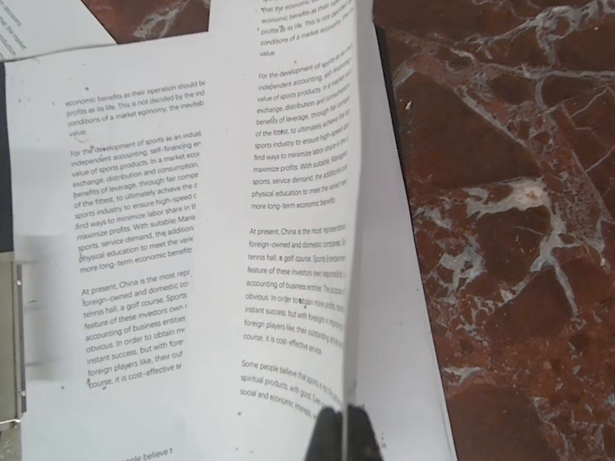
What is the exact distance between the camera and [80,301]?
23.4 centimetres

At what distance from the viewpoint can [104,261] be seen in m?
0.24

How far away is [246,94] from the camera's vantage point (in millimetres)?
242

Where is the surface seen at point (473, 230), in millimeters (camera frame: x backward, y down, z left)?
(-236, -1, -97)

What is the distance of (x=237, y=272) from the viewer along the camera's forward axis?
233 mm

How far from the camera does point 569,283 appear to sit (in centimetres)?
23.2

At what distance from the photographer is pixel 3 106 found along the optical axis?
24.7 centimetres

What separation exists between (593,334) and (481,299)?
6.6 centimetres

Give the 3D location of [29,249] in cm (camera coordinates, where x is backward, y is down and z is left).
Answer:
(-23.7, 0.8, 14.8)

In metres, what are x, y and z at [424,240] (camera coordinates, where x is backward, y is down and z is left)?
(-0.237, 0.005, -0.068)

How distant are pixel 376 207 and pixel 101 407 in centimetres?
17.2

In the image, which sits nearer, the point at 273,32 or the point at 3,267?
the point at 3,267

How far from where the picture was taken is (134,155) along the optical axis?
9.51 inches

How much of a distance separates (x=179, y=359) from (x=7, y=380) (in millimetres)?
75

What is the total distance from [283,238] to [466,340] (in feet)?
0.38

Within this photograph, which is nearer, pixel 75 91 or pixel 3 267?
pixel 3 267

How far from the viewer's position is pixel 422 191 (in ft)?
0.78

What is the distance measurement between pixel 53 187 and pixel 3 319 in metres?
0.07

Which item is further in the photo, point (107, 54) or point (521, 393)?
point (107, 54)

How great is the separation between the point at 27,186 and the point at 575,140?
31.8cm

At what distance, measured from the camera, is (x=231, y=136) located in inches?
9.46
